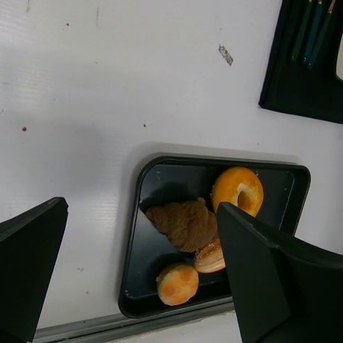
Question: Say whether point 206,316 is located less than 15 inches from the camera that shot this. Return a boolean.
Answer: False

Question: At what distance from the camera does the black tray at pixel 137,271 appear?
Answer: Close to 15.7 inches.

Question: Determine whether point 66,253 is positioned farther from the camera than point 262,82. Return a boolean.
Answer: False

Question: Depth of point 125,196 from the viewer?
Answer: Roughly 13.9 inches.

Question: does the camera sit more than 30 inches from point 5,119
Return a boolean.
Answer: False

Question: whether point 115,288 is farther from the viewer than point 342,106
Return a boolean.
Answer: False

